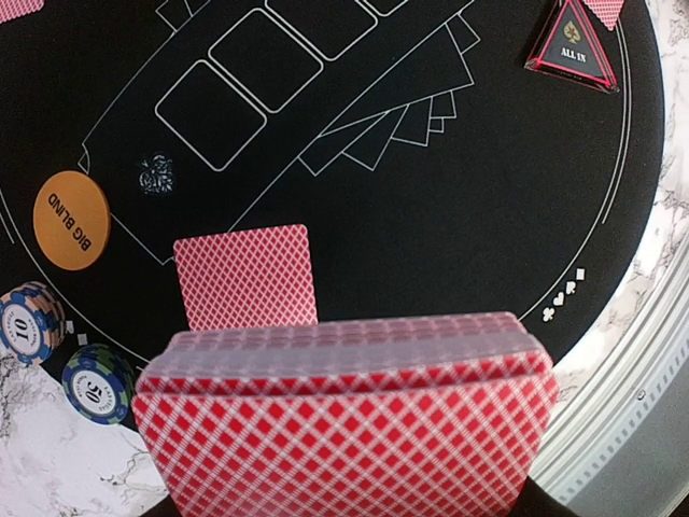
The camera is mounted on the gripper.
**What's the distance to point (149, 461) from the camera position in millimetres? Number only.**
181

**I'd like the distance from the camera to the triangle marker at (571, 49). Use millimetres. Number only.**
154

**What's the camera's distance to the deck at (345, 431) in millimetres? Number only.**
45

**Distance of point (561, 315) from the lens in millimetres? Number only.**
195

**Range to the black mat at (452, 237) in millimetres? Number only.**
174

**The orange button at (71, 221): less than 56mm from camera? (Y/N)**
N.

